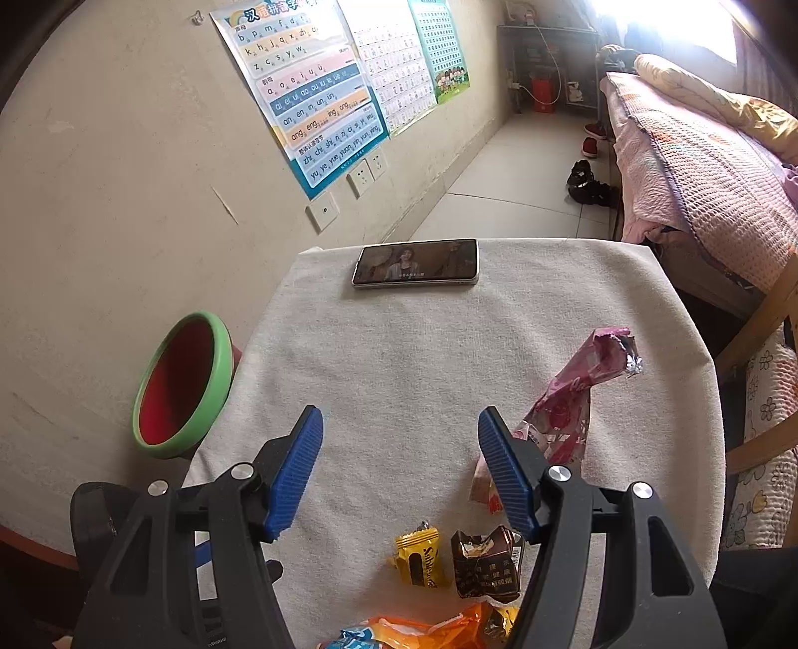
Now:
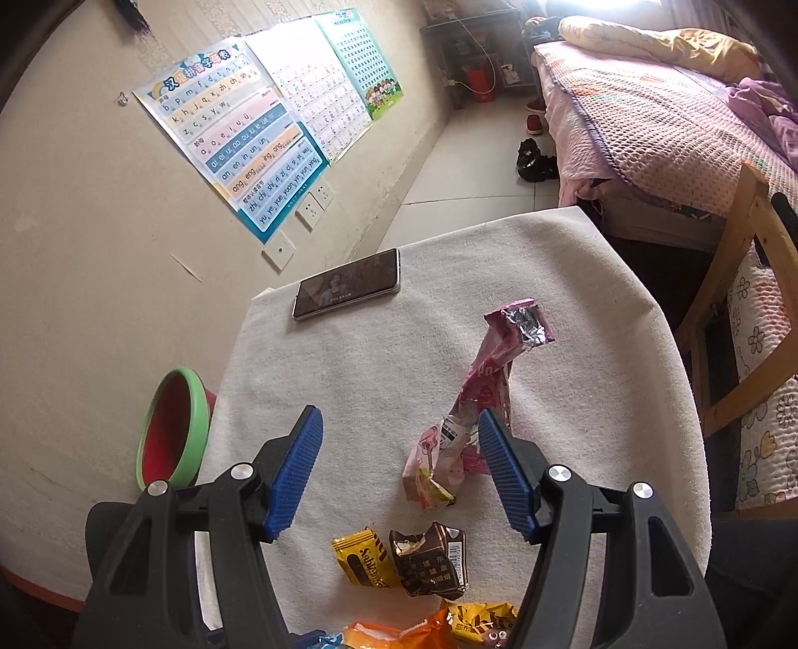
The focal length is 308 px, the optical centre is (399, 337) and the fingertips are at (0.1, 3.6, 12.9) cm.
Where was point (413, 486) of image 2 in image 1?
[484, 488]
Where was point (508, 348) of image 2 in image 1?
[608, 371]
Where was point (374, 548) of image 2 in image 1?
[436, 547]
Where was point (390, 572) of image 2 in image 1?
[440, 572]
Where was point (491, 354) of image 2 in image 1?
[588, 372]
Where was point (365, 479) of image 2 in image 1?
[423, 472]
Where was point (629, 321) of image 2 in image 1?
[685, 368]
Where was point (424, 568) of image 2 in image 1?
[489, 571]
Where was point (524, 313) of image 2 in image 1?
[627, 342]
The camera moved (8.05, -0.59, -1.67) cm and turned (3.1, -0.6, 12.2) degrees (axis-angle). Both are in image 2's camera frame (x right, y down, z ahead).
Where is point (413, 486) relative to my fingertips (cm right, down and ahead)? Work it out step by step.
Match in image 1: (484, 488)
Lens distortion: too large to triangulate
Estimated depth ≈ 22.2 cm
Right of the camera ≈ 1.1 cm
Down from the camera ≈ 11.8 cm
From the fingertips = (right, down, depth) - fingertips = (1.1, 11.8, 22.2) - (0.1, 3.6, 12.9) = (1.0, 8.2, 9.3) cm
Between the fingers? no
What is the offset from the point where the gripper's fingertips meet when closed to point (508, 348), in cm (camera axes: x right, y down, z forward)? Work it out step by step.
Match in image 1: (608, 371)
Lens distortion: too large to triangulate
Estimated depth ≈ 19.6 cm
Right of the camera ≈ 7.3 cm
Down from the camera ≈ 0.7 cm
From the fingertips = (right, down, depth) - fingertips = (7.3, 0.7, 19.6) - (0.1, 3.6, 12.9) = (7.2, -2.9, 6.7) cm
Between the fingers? no
